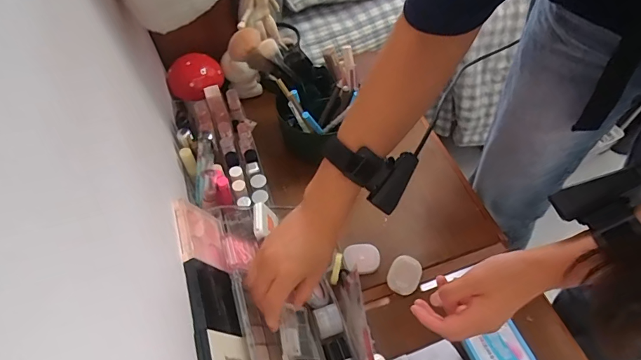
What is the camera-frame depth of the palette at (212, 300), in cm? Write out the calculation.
Opposite edges: (184, 262), (241, 335)
Real size across the line of sight ≈ 9.8 cm
Size in pixels = √((241 - 184)² + (335 - 262)²) = 93 px
Focal length ≈ 400 px
Distance from the camera = focal length × real size / size in pixels = 400 × 9.8 / 93 = 42.2 cm
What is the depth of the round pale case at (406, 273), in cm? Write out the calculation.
Opposite edges: (411, 256), (397, 293)
Real size across the line of sight ≈ 5.5 cm
Size in pixels = √((411 - 397)² + (293 - 256)²) = 40 px
Distance from the camera = focal length × real size / size in pixels = 400 × 5.5 / 40 = 55.0 cm
